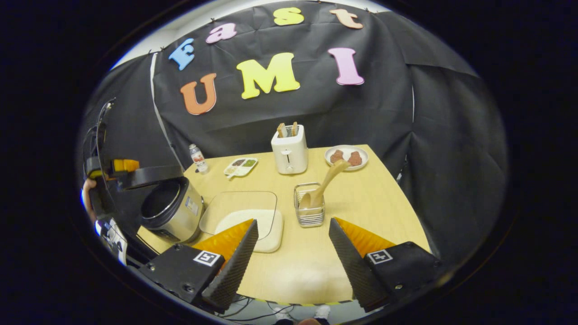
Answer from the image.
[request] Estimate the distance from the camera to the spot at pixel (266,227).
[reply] About 0.370m
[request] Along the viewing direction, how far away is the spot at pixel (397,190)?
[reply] About 0.394m
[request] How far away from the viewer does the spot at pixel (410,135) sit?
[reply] About 0.718m
